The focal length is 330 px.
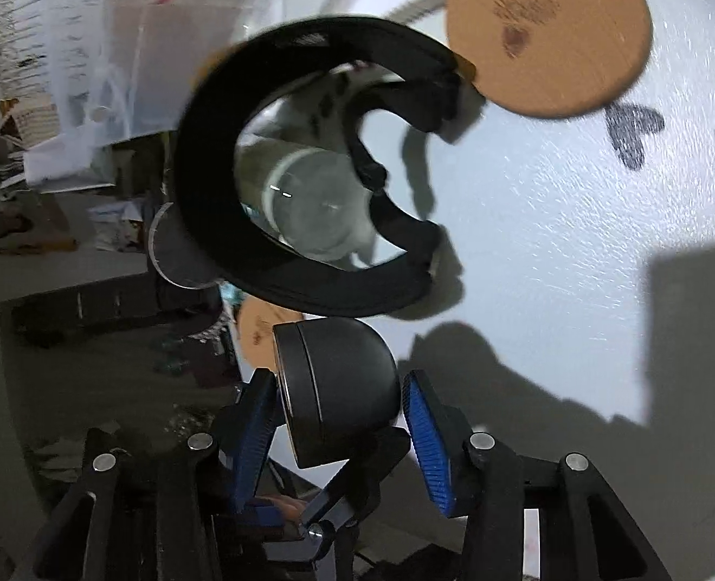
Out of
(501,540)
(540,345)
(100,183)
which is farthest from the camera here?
(100,183)

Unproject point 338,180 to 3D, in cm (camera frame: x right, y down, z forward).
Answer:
(-1.0, -6.2, 18.1)

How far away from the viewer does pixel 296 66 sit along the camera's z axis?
0.157 meters

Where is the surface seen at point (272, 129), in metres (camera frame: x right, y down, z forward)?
(-0.086, -0.167, 0.310)

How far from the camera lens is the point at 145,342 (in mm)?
2194

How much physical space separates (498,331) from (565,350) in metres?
0.035

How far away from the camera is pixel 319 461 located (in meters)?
0.105

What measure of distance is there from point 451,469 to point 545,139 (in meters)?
0.121

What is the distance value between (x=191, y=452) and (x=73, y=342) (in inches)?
107.99

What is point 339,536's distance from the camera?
0.316 feet

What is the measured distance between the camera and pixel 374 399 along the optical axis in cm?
10.9

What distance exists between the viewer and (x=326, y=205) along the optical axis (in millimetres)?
186

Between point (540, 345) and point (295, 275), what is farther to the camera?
point (295, 275)

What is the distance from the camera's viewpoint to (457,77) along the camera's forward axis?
0.372ft

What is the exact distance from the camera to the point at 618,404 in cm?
9.7

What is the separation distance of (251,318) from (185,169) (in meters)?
0.221

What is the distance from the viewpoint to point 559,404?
121mm

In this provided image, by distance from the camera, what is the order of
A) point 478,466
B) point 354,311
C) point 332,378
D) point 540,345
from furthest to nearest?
point 354,311
point 540,345
point 332,378
point 478,466

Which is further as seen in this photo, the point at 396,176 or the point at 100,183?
the point at 100,183

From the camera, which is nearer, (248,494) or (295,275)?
(248,494)

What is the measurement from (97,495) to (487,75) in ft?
0.628

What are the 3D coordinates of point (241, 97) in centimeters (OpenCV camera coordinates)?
(-6.5, -11.2, 16.1)

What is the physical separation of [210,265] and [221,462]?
4.94 inches
